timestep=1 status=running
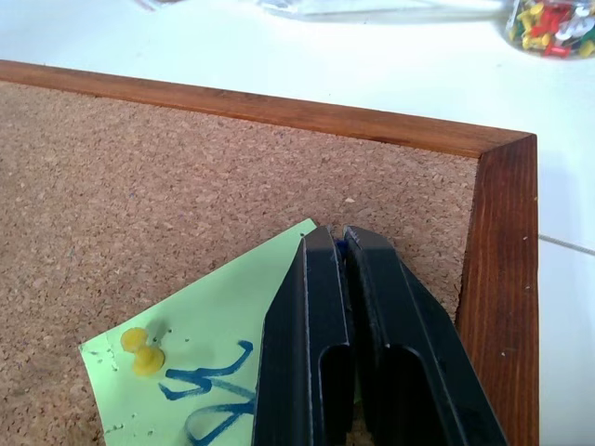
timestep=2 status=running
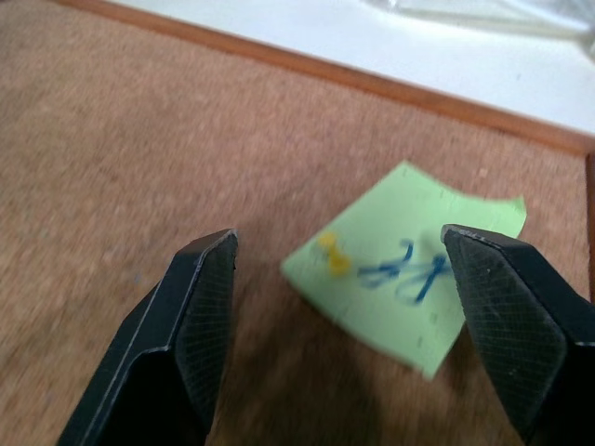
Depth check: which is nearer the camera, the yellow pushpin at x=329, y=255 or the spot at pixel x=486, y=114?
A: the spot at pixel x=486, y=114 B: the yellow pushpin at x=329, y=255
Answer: B: the yellow pushpin at x=329, y=255
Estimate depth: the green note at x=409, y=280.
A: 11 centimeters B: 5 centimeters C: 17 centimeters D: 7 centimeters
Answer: A: 11 centimeters
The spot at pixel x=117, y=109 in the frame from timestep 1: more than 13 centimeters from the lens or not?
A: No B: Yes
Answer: B: Yes
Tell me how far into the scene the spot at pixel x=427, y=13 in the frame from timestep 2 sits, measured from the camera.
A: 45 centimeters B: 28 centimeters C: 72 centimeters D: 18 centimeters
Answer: B: 28 centimeters
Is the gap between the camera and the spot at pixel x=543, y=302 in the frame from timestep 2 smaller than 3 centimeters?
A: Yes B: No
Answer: B: No
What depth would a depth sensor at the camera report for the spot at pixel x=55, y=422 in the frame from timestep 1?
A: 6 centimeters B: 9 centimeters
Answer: B: 9 centimeters
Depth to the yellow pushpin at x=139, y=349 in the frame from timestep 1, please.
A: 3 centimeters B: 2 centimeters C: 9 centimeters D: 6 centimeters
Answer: C: 9 centimeters
